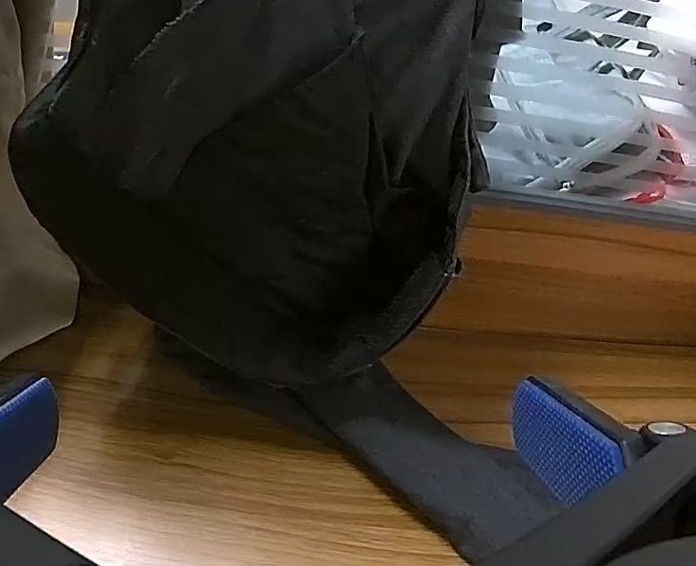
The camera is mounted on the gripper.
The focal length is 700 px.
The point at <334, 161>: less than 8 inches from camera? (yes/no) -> no
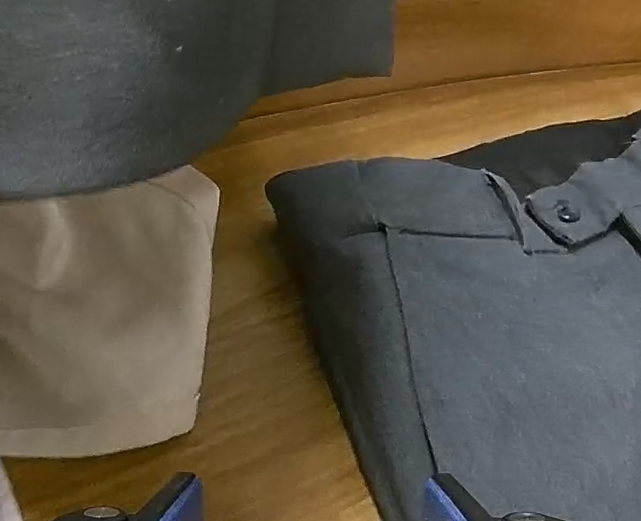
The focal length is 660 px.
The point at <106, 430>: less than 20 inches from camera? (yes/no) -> yes
